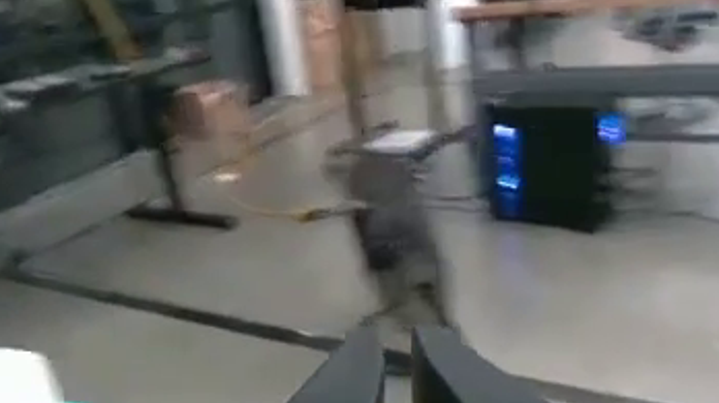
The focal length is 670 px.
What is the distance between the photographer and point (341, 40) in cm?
346.4

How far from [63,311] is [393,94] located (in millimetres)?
2555

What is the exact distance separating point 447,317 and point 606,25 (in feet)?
7.950

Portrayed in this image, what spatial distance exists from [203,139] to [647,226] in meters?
2.835

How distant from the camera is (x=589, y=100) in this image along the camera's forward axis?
242.3cm

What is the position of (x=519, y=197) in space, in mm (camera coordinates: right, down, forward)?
(630, -14, 2667)

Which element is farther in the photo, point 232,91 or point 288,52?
point 288,52

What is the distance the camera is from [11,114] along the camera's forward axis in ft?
7.141

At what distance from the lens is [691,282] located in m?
2.079

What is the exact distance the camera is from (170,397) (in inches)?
72.71

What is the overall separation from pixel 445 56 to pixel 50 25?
2214 mm

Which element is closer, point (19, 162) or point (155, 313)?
point (155, 313)

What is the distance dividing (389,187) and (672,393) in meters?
0.850

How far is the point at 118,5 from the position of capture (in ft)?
13.697

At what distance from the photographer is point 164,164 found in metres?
3.112

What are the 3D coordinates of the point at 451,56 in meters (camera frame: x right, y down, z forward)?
(0.465, -0.733, 3.459)

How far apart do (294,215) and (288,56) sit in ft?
8.046

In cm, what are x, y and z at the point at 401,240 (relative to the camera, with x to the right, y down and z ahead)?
(10.9, 10.3, 174.0)

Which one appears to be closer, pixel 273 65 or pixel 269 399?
pixel 269 399

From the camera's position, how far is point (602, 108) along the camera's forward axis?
2.375 metres

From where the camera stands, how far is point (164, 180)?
3.141 meters

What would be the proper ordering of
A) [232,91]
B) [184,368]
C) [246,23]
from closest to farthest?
1. [184,368]
2. [232,91]
3. [246,23]

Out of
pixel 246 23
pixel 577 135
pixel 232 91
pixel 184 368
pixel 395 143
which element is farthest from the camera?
pixel 246 23
